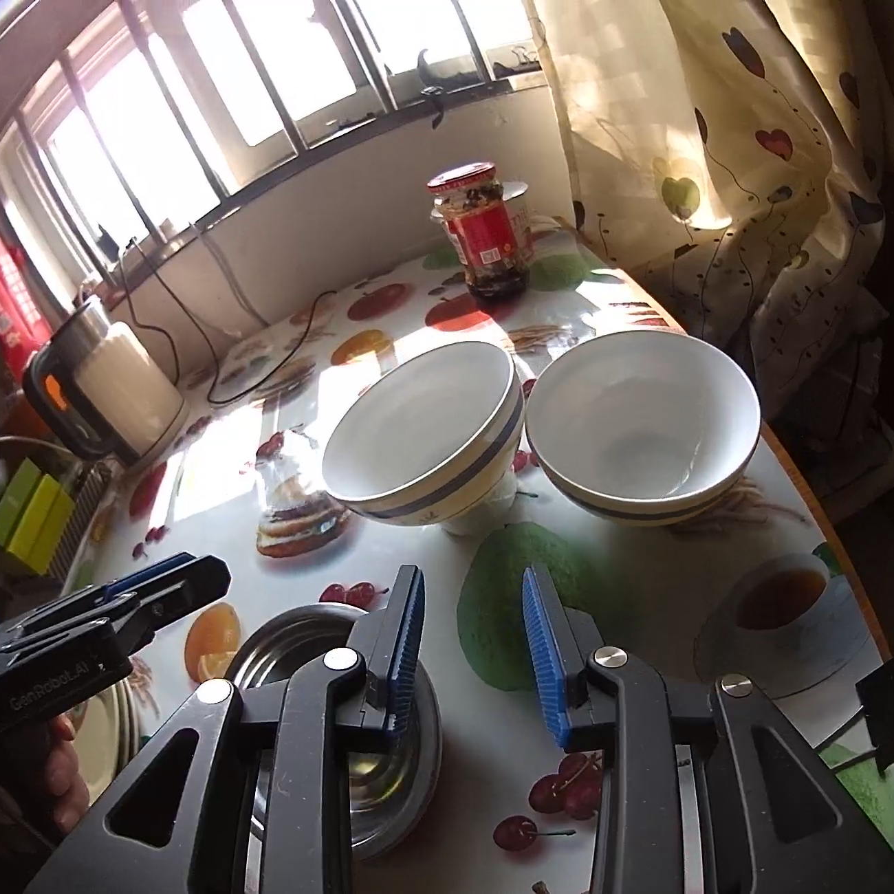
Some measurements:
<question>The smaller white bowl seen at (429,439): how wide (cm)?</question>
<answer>Somewhere near 10.0 cm.</answer>
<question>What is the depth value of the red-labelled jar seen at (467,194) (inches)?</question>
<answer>Around 12.4 in.</answer>
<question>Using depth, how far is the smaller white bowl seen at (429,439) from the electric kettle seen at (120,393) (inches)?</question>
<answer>Roughly 18.5 in.</answer>
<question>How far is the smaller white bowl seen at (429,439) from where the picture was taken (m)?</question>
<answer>It's 0.237 m away.</answer>
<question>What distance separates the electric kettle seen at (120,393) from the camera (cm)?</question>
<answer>About 40.5 cm.</answer>
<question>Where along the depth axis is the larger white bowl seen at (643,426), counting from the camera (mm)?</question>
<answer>About 217 mm.</answer>
